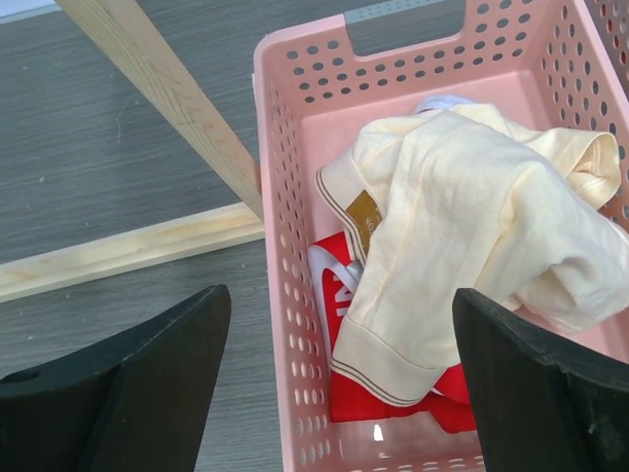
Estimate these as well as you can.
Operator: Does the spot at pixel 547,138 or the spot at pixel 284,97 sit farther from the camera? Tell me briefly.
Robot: The spot at pixel 284,97, by depth.
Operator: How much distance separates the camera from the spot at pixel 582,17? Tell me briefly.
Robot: Around 255 millimetres.
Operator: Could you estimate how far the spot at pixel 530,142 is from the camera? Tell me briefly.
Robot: Roughly 268 millimetres.
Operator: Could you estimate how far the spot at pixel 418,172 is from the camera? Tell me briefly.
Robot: 222 millimetres, roughly.
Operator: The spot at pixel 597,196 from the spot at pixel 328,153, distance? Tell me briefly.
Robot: Roughly 195 millimetres.
